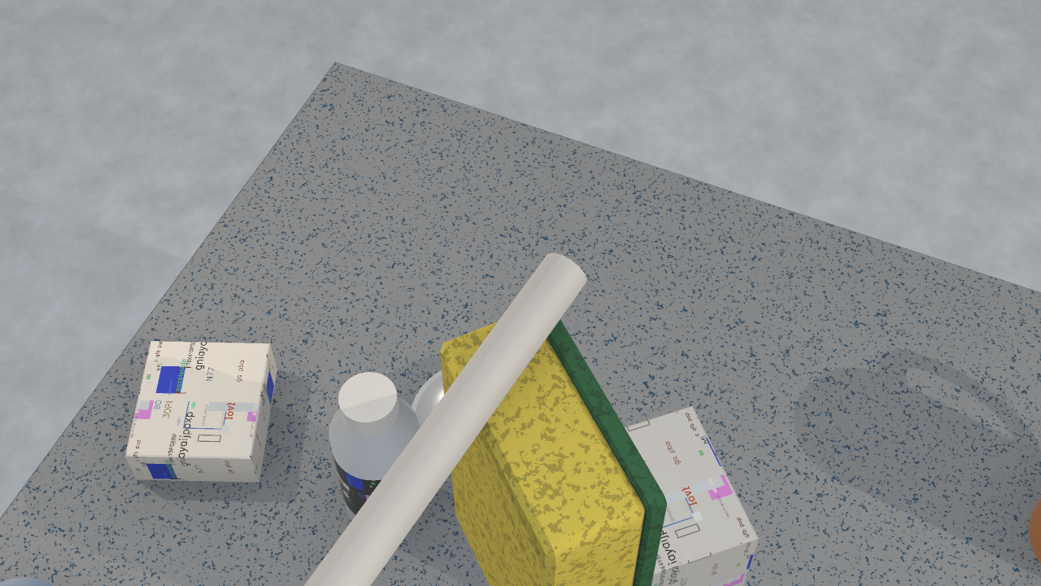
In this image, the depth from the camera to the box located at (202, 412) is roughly 77.5 cm.
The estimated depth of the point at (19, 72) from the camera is 228.3 cm.
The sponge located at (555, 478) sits 35.0 cm from the camera.
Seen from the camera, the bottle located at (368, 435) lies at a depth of 68.7 cm.
